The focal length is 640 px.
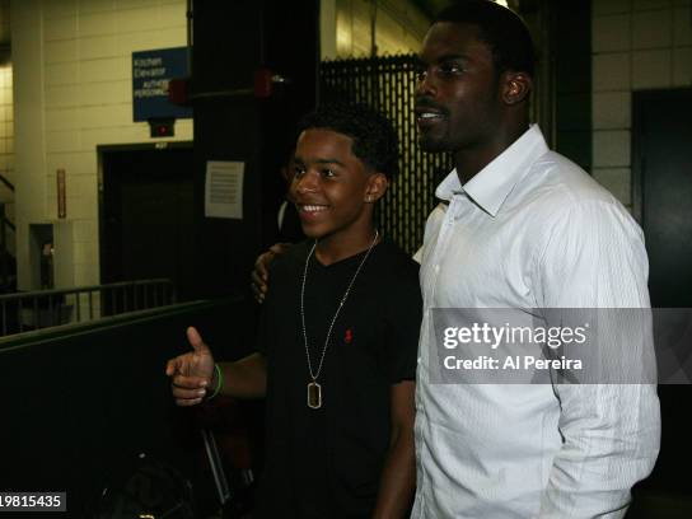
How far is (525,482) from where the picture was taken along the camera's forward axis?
1.32 m

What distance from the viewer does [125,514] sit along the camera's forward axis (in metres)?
2.41

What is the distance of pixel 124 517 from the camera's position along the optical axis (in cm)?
241

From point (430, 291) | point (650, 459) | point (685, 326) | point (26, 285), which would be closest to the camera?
point (650, 459)

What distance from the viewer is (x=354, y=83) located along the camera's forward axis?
4386 mm

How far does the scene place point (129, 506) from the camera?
244cm

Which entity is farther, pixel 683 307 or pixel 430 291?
pixel 683 307

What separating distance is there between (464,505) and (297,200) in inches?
37.3

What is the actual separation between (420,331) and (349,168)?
560 mm

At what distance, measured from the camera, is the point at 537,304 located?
127 cm

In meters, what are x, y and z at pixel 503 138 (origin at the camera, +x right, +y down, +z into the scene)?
(0.37, -0.29, 1.50)

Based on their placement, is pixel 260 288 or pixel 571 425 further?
pixel 260 288

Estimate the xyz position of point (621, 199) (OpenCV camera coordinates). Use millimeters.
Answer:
(1857, -407, 4280)

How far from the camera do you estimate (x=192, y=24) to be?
12.9 ft

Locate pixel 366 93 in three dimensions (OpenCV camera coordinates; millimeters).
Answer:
(144, -1133, 4369)

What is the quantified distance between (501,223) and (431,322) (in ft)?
0.96

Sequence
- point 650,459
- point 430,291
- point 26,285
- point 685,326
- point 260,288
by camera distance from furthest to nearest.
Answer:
point 26,285
point 685,326
point 260,288
point 430,291
point 650,459

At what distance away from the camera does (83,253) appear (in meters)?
7.09

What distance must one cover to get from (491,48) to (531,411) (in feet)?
2.67

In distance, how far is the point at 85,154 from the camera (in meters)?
7.09

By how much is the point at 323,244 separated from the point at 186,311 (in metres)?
1.68

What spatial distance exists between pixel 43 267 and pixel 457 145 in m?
6.78

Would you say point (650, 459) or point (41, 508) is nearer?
point (650, 459)
